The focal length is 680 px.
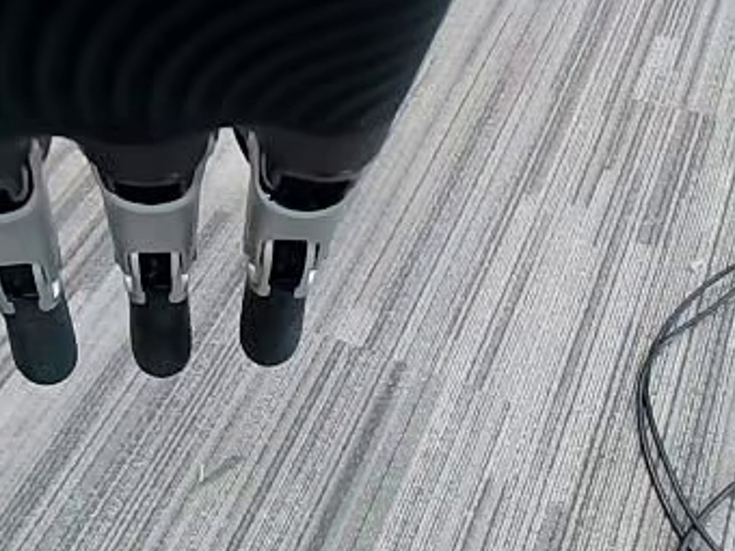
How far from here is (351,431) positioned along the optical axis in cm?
63.4

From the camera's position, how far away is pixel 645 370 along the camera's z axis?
697 millimetres

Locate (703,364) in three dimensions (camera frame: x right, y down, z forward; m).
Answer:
(0.314, 0.088, 0.703)

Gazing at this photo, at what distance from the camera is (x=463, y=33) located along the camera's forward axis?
93.2 cm

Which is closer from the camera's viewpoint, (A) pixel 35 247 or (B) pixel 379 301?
(A) pixel 35 247

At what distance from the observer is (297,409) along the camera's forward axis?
643mm

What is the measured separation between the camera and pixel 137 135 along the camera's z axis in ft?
0.20

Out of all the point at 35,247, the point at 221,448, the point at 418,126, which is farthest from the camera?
the point at 418,126

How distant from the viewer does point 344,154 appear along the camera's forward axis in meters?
0.07

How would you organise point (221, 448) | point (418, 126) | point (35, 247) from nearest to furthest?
point (35, 247), point (221, 448), point (418, 126)

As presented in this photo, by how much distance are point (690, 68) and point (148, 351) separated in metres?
0.90

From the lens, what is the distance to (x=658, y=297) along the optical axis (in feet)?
2.45

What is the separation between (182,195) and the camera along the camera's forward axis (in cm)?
10.3

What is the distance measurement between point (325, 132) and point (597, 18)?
0.98 meters

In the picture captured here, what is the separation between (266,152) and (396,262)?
669 mm

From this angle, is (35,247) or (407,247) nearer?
(35,247)

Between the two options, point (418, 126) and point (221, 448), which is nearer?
point (221, 448)

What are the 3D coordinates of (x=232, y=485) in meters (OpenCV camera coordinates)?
(-0.124, 0.194, 0.606)

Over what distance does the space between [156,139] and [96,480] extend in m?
0.63

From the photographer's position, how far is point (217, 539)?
58.3 cm

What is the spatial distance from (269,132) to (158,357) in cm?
11.1

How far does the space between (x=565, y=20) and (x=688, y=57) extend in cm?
14.9

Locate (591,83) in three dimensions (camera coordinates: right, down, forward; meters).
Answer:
(0.257, -0.222, 0.896)
